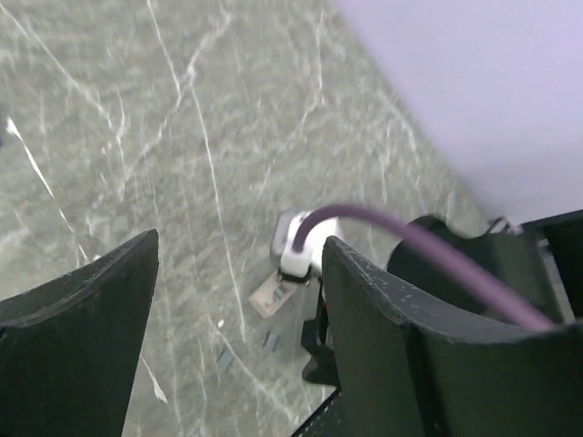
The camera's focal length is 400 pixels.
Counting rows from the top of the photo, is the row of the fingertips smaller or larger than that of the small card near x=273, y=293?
smaller
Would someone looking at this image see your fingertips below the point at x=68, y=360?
no
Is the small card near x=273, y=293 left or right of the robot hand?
right
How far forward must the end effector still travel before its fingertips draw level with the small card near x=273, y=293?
12.4 cm
